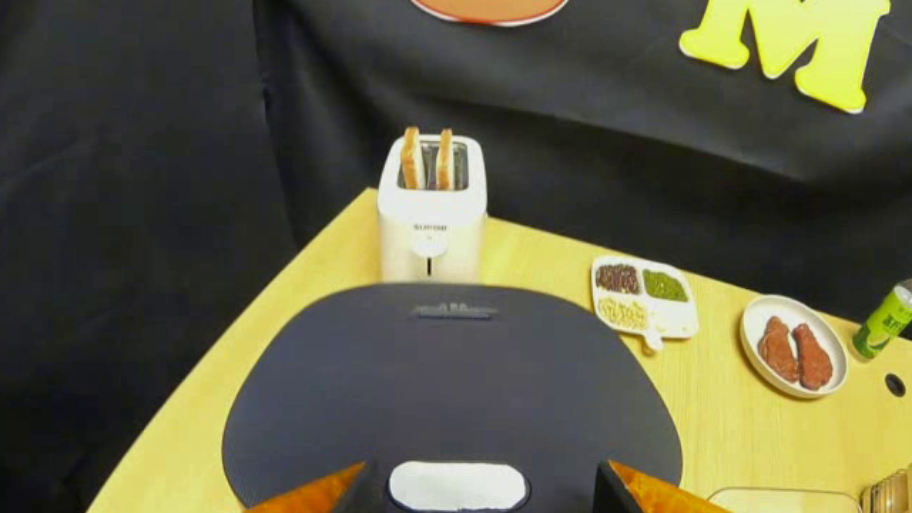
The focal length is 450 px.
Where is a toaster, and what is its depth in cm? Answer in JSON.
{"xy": [433, 204], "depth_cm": 43.9}
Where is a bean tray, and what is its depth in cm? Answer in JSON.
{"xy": [644, 297], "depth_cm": 58.2}
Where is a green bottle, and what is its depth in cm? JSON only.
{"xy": [894, 311], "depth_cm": 47.9}
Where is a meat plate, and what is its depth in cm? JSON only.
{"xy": [794, 346], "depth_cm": 54.6}
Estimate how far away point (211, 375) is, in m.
0.405
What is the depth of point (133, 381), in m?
0.652
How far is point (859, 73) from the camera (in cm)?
47.4
